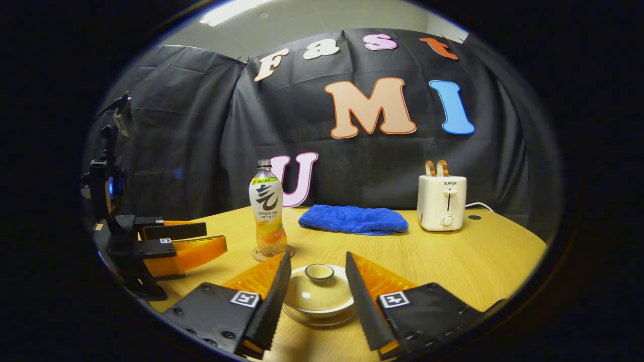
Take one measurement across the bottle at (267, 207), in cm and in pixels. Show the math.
Actual size ≈ 5.3 cm
Edges: (252, 209), (282, 206)
Size in pixels = √((282 - 252)² + (209 - 206)²) = 30 px
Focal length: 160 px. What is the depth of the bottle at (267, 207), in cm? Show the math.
Distance from the camera = focal length × actual size / size in pixels = 160 × 5.3 / 30 = 28.3 cm
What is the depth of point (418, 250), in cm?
27.7
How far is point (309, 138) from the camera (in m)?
0.78
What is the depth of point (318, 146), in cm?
76.6
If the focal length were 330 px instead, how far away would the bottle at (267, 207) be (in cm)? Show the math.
Distance from the camera = focal length × actual size / size in pixels = 330 × 5.3 / 30 = 58.3 cm
